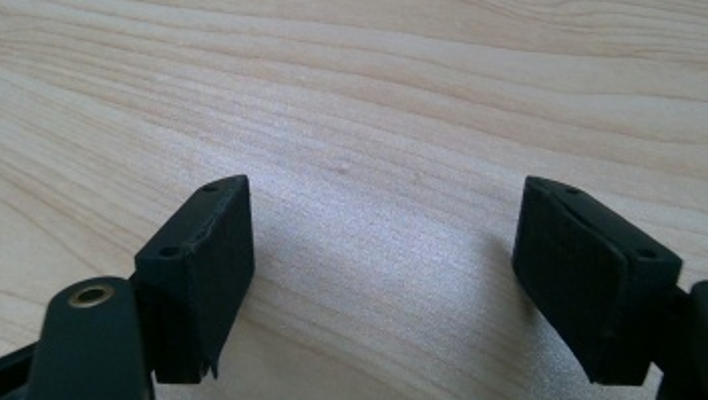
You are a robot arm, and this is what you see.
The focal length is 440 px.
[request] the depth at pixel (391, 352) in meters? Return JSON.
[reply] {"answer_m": 0.096}
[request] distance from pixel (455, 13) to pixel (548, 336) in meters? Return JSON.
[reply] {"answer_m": 0.107}
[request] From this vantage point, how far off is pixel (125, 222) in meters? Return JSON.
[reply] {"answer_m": 0.110}
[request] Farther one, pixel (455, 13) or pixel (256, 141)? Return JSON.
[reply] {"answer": "pixel (455, 13)"}
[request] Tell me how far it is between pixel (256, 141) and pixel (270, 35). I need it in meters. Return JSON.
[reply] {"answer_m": 0.043}
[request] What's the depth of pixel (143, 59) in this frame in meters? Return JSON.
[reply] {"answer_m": 0.136}
